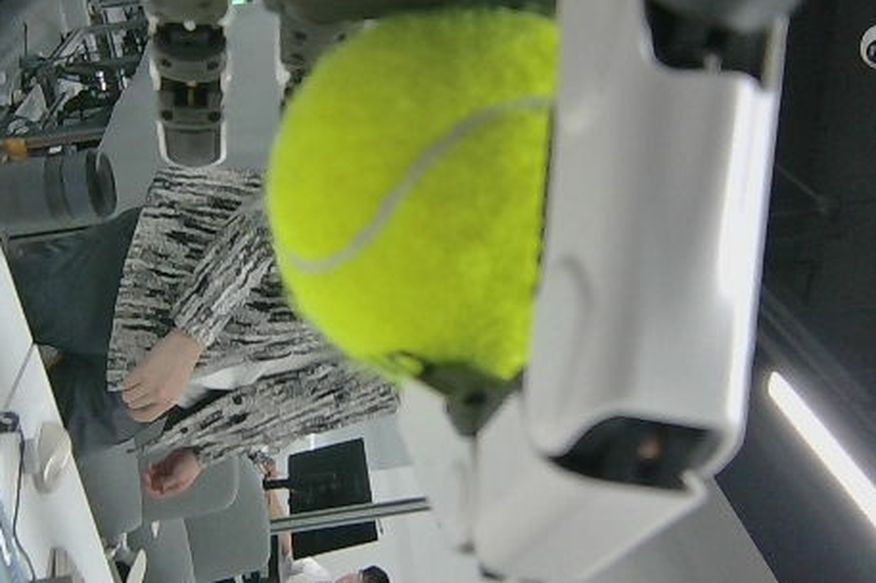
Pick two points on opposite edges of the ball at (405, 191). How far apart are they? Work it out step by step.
True size ~ 4.5 cm
Edge pixels: (389, 378), (421, 15)
Size in pixels = sqrt((421 - 389)**2 + (378 - 15)**2) = 364 px
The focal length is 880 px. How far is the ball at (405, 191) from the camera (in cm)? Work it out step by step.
Depth = focal length * true size / size in pixels = 880 * 4.5 / 364 = 10.9 cm
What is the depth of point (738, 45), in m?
0.07
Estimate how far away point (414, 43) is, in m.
0.10
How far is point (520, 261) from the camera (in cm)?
10.2
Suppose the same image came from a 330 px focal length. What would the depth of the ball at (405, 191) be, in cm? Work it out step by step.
Depth = focal length * true size / size in pixels = 330 * 4.5 / 364 = 4.1 cm
